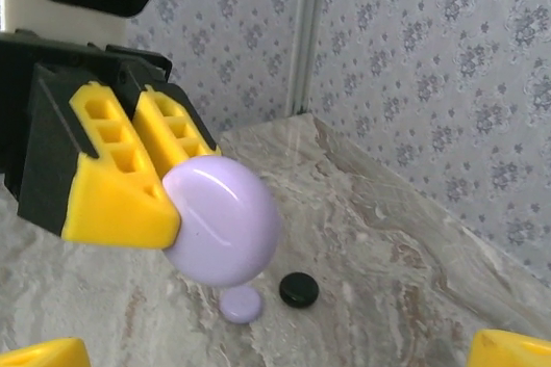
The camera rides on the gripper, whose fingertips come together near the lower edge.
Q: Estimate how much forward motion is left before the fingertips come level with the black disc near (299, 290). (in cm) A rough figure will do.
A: It's 33 centimeters.
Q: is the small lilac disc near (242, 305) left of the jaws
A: Yep.
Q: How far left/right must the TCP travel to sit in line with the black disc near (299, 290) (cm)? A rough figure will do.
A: Probably 3 centimeters right.
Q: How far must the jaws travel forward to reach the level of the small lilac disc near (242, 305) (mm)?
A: Still 306 millimeters.
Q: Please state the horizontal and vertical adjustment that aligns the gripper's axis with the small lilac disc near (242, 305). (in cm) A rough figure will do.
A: You'd move 4 centimeters left and 24 centimeters down.
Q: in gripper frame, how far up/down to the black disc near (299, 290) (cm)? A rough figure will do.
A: It's 24 centimeters down in the gripper's frame.
